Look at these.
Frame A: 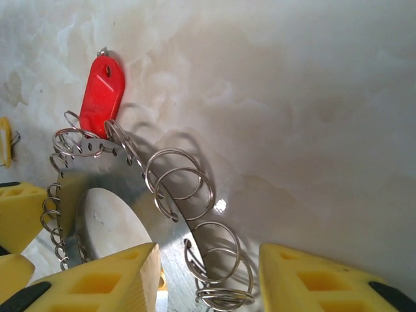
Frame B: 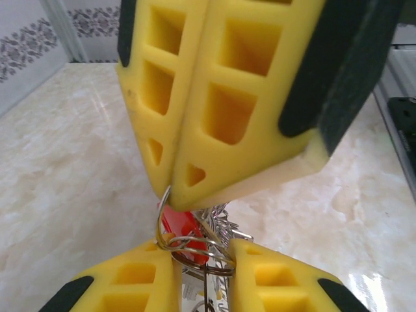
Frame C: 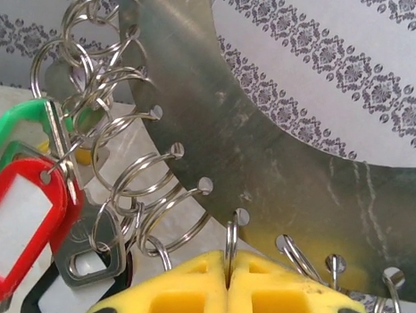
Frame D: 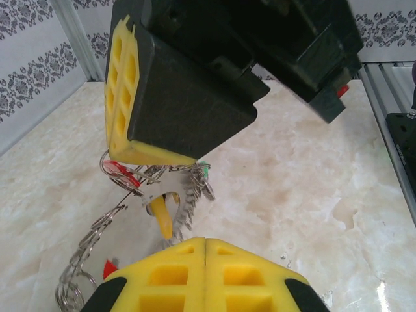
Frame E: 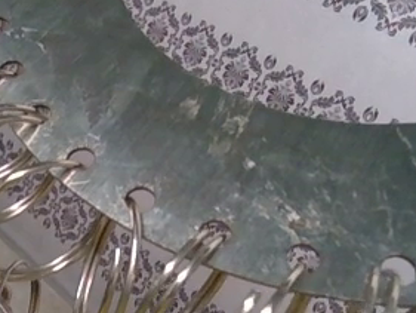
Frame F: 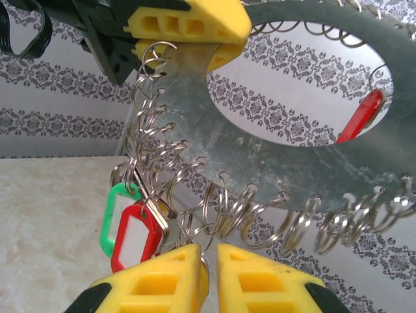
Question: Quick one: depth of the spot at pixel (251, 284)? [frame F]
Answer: 73mm

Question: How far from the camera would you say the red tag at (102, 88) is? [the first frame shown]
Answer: 122mm

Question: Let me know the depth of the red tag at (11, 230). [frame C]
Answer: 100mm

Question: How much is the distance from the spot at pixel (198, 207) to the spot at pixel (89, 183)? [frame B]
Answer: 340mm

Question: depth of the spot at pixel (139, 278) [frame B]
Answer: 74mm

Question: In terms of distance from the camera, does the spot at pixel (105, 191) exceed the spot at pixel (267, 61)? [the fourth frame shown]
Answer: Yes

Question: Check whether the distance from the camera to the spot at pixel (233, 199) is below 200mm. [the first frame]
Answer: Yes

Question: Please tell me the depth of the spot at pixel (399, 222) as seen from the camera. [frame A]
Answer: 65mm

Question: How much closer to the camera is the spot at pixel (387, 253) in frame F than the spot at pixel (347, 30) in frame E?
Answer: 118mm

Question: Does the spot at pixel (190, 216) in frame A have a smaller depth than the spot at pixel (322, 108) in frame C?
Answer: Yes

